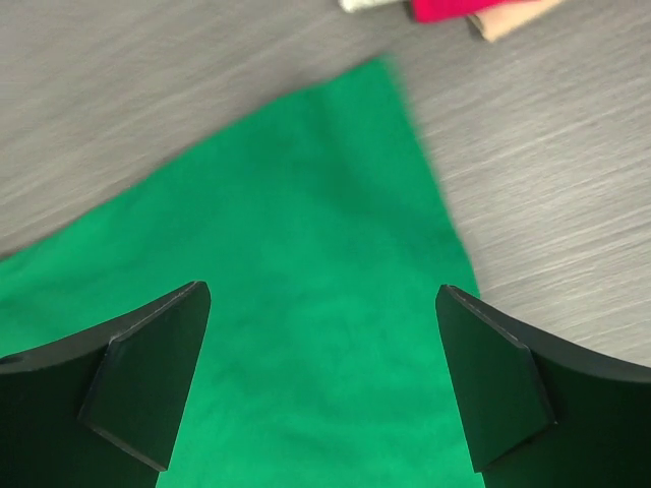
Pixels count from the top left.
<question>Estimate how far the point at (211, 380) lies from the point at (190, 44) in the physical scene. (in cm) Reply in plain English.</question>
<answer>My estimate is 26.3 cm.</answer>
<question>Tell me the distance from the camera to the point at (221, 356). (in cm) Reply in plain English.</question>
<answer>Roughly 33.4 cm.</answer>
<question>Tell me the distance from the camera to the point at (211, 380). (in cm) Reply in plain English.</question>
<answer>It's roughly 34.2 cm from the lens.</answer>
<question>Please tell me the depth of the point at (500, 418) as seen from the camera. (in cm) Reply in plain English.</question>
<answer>Roughly 9.4 cm from the viewpoint.</answer>
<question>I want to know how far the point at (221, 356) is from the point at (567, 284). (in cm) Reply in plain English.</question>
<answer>Close to 27.6 cm.</answer>
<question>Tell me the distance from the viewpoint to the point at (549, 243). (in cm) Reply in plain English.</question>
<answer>Depth: 28.0 cm.</answer>
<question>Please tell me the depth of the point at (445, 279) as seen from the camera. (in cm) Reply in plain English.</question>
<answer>29.5 cm or so.</answer>
